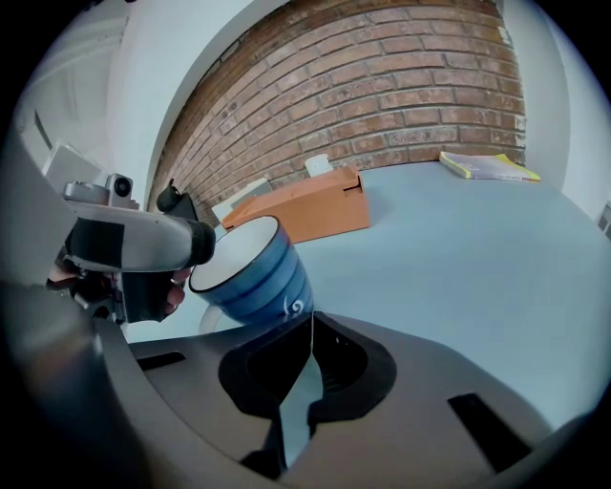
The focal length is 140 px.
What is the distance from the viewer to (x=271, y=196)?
0.288 metres

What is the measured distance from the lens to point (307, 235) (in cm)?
22.9

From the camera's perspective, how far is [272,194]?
29.6 centimetres

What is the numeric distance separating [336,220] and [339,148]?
0.386m

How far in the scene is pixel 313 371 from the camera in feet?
0.311

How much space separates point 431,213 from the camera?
0.588ft

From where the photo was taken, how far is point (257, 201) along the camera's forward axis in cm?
29.5

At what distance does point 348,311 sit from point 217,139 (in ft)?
2.958

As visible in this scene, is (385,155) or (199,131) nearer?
(385,155)

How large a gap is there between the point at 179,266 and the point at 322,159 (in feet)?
1.483

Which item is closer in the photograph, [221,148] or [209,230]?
[209,230]

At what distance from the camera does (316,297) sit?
0.151 metres

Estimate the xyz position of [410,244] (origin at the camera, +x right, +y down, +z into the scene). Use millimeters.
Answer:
(122, 1, 156)

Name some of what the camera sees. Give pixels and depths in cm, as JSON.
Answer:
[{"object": "blue-striped cup", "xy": [255, 269], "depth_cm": 9.5}]

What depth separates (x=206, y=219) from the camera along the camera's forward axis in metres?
1.105

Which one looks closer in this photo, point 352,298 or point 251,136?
point 352,298

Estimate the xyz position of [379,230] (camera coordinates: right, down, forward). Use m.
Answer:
(0.100, -0.018, 0.195)

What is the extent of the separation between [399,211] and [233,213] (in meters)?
0.299
